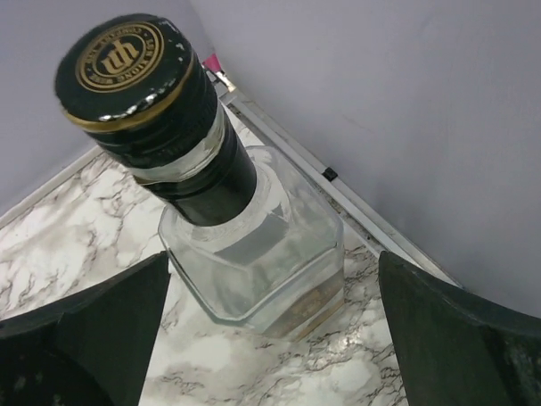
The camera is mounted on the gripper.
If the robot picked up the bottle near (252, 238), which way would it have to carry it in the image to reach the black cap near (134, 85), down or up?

up

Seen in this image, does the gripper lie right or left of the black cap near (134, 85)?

right

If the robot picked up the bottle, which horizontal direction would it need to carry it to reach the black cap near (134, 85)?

left

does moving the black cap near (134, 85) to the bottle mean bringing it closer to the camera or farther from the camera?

farther

